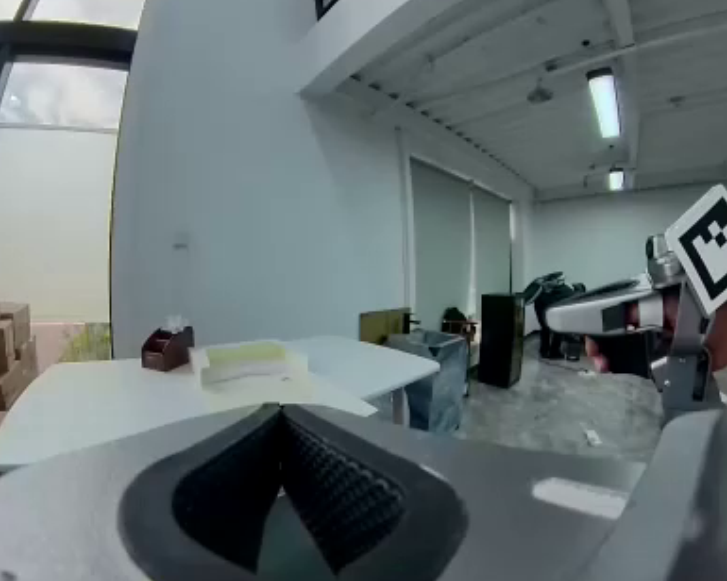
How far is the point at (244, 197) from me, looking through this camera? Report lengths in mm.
1528

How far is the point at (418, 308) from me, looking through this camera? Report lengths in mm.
3106

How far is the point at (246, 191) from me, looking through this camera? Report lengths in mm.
1536

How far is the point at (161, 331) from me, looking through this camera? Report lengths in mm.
757

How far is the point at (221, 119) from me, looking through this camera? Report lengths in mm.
1383

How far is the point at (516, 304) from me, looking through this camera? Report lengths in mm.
3189

